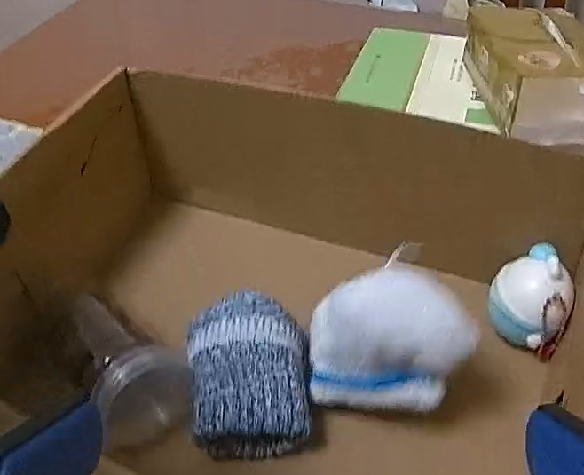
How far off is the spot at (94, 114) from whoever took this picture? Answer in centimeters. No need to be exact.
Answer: 37 centimeters
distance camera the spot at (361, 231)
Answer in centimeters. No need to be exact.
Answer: 40 centimeters
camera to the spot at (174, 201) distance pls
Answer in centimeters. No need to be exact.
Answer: 45 centimeters
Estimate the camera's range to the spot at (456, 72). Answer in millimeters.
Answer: 528 millimeters
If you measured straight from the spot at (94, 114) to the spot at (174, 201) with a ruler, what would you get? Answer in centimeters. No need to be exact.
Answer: 10 centimeters
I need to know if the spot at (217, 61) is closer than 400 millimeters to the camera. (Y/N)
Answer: N
